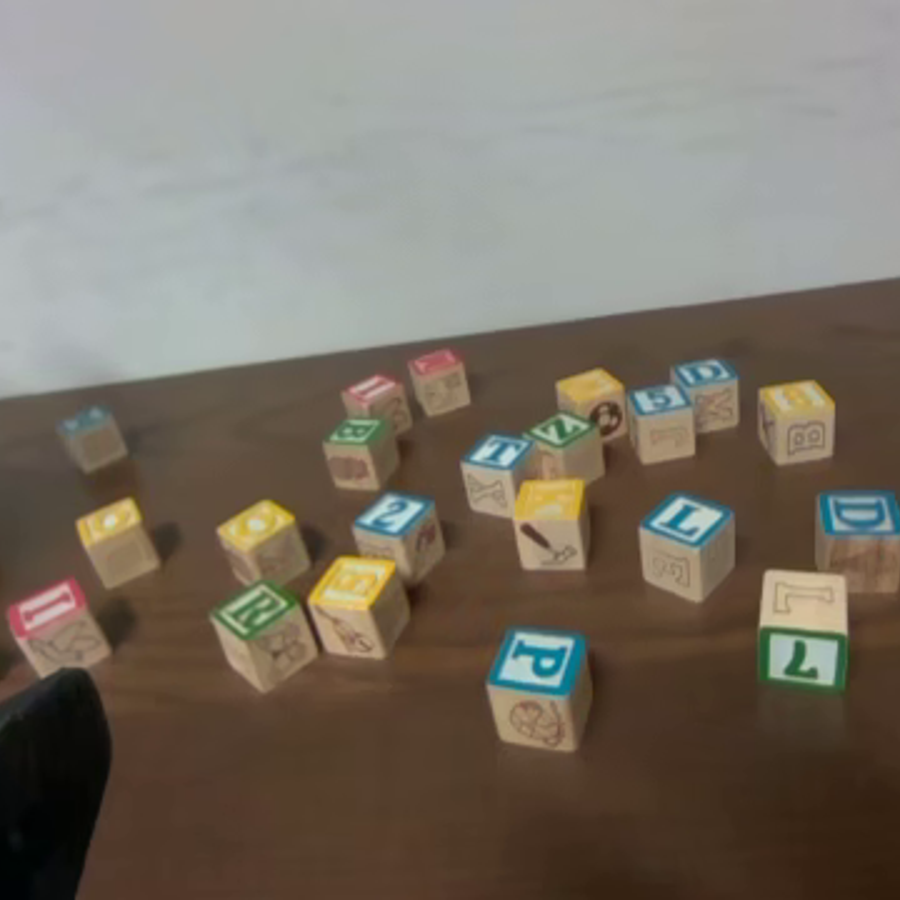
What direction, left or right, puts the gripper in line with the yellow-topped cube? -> left
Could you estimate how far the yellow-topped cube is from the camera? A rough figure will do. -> 332 mm
